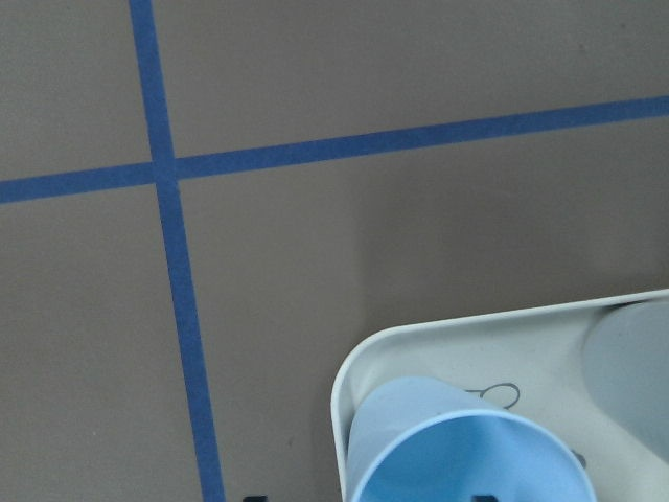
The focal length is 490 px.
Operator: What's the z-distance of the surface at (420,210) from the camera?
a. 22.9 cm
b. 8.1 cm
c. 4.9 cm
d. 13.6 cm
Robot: a.
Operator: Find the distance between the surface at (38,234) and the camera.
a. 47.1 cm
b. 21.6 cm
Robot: b.
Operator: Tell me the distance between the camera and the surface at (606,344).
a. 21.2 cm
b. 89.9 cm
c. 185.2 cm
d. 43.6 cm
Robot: a.
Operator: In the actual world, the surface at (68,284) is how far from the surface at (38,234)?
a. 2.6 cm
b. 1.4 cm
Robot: a.
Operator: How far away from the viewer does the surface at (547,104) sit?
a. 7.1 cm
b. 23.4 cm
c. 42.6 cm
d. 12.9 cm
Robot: b.
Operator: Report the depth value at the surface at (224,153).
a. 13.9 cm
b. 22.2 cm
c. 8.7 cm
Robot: b.
